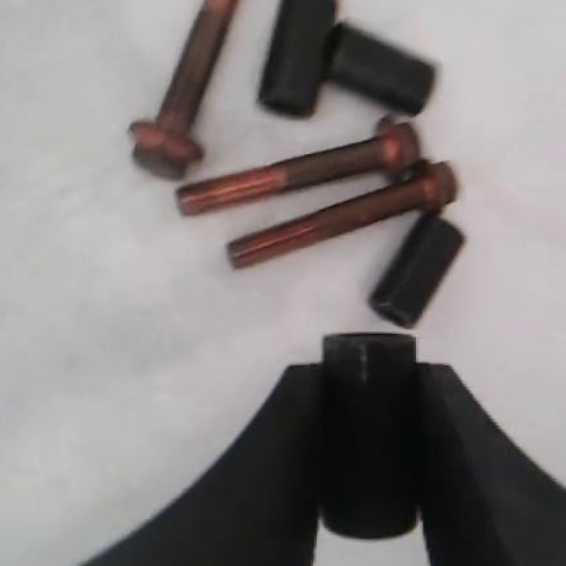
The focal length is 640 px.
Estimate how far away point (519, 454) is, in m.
0.085
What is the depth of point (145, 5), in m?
0.166
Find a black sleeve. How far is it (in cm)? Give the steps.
Position in the image: (369, 445)
Edges: (367, 539), (371, 333)
Span in pixels = √((371 - 367)² + (539 - 333)²) = 206 px
Physical span ≈ 3.1 cm
Distance from the camera = focal length · physical span / span in pixels = 640 · 3.1 / 206 = 9.6 cm
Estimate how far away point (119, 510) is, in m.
0.167
